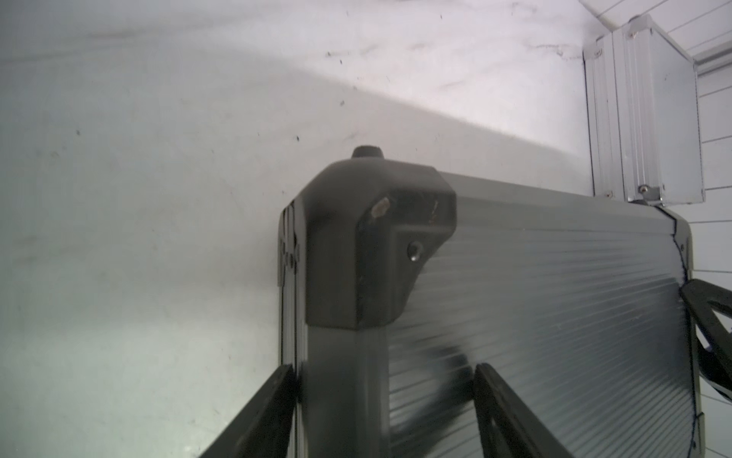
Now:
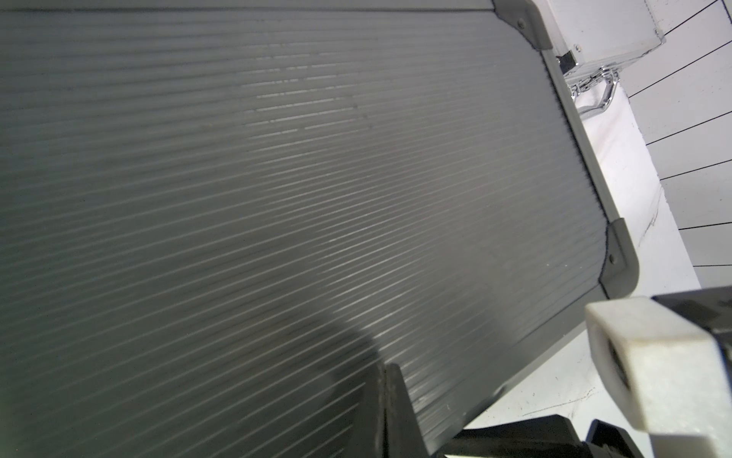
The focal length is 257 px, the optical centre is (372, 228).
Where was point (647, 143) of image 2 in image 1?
hidden
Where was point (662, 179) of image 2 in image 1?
hidden
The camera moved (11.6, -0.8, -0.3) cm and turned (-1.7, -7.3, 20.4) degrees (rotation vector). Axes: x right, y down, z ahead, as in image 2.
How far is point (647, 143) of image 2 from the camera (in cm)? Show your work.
Match in image 1: hidden, so can't triangulate
Depth by eye ≈ 43.3 cm
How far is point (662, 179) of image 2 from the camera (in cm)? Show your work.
Match in image 1: hidden, so can't triangulate
Depth by eye ≈ 42.2 cm
